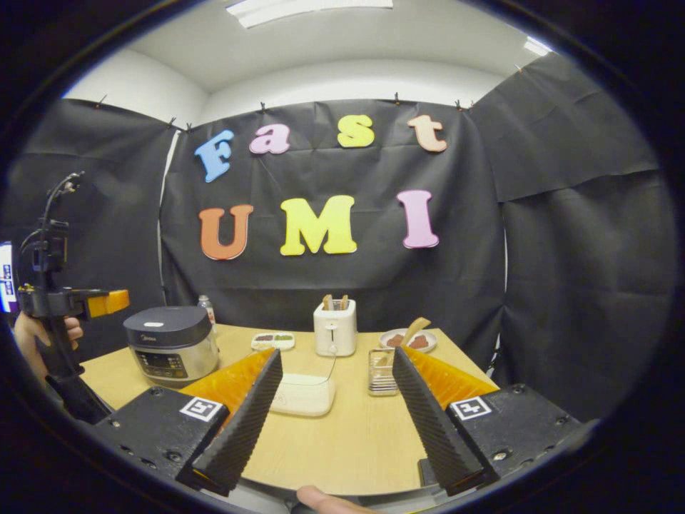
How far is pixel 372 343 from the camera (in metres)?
0.764

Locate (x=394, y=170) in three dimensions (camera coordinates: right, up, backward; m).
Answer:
(0.260, 0.483, -1.035)

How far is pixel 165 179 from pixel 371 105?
1.306 m

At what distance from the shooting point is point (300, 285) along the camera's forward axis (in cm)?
101.4

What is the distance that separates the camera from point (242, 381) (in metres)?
0.096

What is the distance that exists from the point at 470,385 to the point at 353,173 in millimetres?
1097

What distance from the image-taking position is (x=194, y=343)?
0.431 metres

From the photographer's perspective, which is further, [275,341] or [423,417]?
[275,341]

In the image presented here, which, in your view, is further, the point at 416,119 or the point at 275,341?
the point at 416,119

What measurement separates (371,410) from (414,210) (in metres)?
0.913

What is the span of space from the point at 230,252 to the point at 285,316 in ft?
1.432

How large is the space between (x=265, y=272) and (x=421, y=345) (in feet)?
2.463

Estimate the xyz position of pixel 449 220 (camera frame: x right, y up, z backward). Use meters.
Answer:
(0.511, 0.199, -0.995)

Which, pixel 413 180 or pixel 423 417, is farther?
pixel 413 180

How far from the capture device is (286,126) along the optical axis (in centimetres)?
105.9

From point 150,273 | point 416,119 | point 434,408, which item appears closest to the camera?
point 434,408

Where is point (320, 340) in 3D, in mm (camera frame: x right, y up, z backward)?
(-65, -290, -662)

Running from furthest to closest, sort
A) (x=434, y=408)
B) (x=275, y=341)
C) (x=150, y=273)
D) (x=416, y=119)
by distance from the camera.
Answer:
(x=416, y=119) → (x=150, y=273) → (x=275, y=341) → (x=434, y=408)

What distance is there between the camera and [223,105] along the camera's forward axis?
103.7 centimetres

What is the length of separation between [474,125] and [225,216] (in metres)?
1.562

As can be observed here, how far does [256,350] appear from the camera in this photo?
66.1 centimetres

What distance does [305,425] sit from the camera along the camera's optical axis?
1.075 ft

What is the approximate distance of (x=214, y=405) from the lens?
63mm
